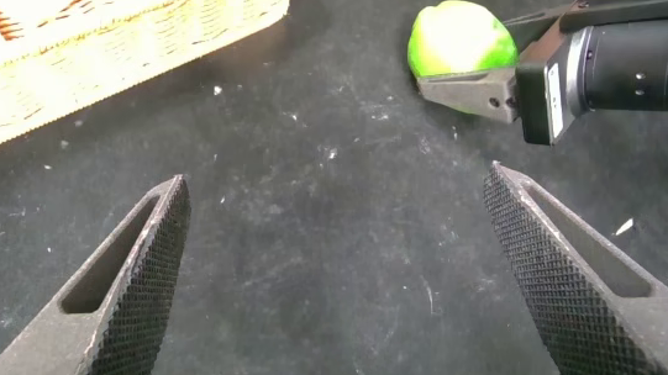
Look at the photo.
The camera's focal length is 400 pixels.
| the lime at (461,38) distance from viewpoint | 267 millimeters. |
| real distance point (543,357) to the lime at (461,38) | 217 millimeters. |
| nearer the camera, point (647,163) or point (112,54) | Point (112,54). |
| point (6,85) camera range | 198 millimeters. |
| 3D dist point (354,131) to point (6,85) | 210 millimeters. |
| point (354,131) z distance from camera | 290 millimeters. |
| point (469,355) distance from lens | 259 millimeters. |
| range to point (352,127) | 291 millimeters. |
